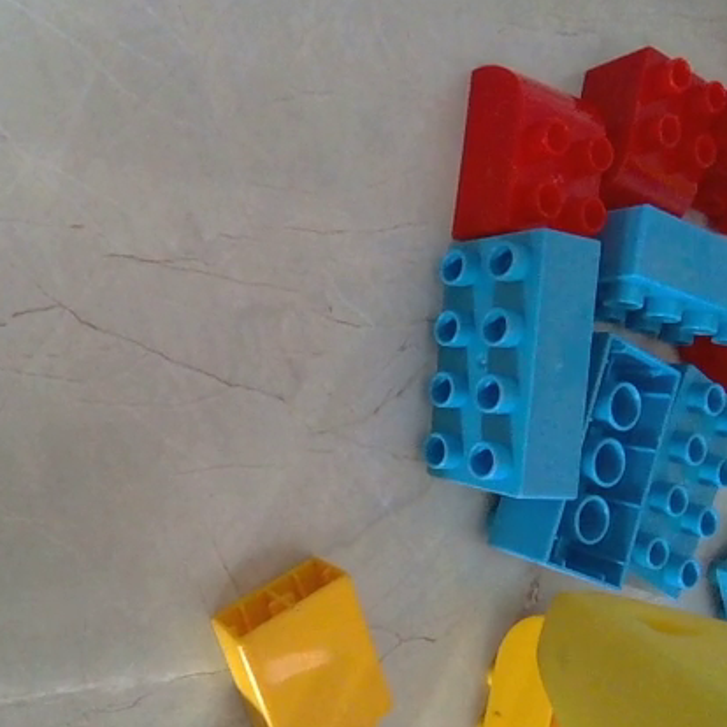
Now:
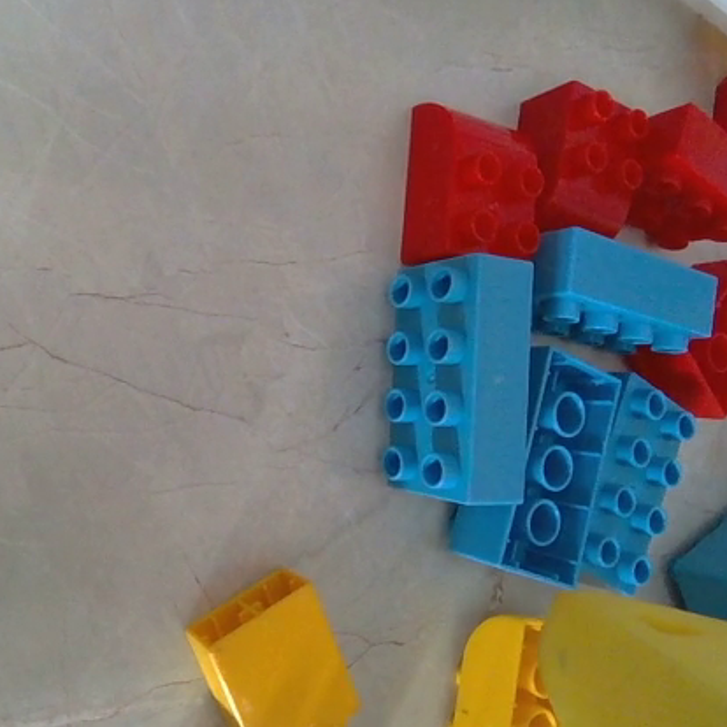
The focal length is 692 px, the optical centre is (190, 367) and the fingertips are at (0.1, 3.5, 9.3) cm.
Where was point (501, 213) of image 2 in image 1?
[567, 187]
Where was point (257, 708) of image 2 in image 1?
[286, 704]
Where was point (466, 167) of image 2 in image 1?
[533, 136]
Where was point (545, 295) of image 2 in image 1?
[608, 278]
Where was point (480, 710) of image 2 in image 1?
[513, 712]
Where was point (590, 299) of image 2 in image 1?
[657, 283]
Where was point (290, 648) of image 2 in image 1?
[323, 643]
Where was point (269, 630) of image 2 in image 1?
[301, 623]
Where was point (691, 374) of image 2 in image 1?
out of view
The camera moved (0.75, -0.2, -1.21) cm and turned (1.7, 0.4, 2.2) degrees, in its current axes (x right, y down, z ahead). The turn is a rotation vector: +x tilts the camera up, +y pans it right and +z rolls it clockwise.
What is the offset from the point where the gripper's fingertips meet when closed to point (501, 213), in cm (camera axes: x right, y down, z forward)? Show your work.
Match in image 1: (567, 187)
Lens distortion: small
Corrected for the turn = (567, 187) rotated by (-1.7, -0.4, -2.2) degrees = (551, 195)
Disparity in x = 551 - 501 = 50 px
Pixels from centre = 551 - 190 = 361 px
Depth = (focal length × move right - pixels from centre × move ahead) / disparity = (692 × 0.75 - 361 × (-1.21)) / 50 = (519 - (-436.81)) / 50 = 955.81 / 50 = 19.1 cm
Right of the camera = (x - centre x) × depth / focal length = (501 - 190) × 19.1 / 692 = 8.6 cm
Down from the camera = (y - centre y) × depth / focal length = (213 - 367) × 19.1 / 692 = -4.3 cm
Offset = (right, down, depth) - fingertips = (8.6, -4.3, 19.1) - (0.1, 3.5, 9.3) = (8.5, -7.8, 9.8) cm
Between the fingers? no
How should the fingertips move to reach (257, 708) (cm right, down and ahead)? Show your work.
Match in image 1: (286, 704)
Lens distortion: small
Corrected for the turn = (286, 704) rotated by (-1.7, -0.4, -2.2) degrees = (296, 725)
Disparity in x = 296 - 257 = 39 px
Pixels from centre = 296 - 190 = 106 px
Depth = (focal length × move right - pixels from centre × move ahead) / disparity = (692 × 0.75 - 106 × (-1.21)) / 39 = (519 - (-128.26)) / 39 = 647.26 / 39 = 16.6 cm
Right of the camera = (x - centre x) × depth / focal length = (257 - 190) × 16.6 / 692 = 1.6 cm
Down from the camera = (y - centre y) × depth / focal length = (708 - 367) × 16.6 / 692 = 8.2 cm
Offset = (right, down, depth) - fingertips = (1.6, 8.2, 16.6) - (0.1, 3.5, 9.3) = (1.5, 4.7, 7.3) cm
Between the fingers? no
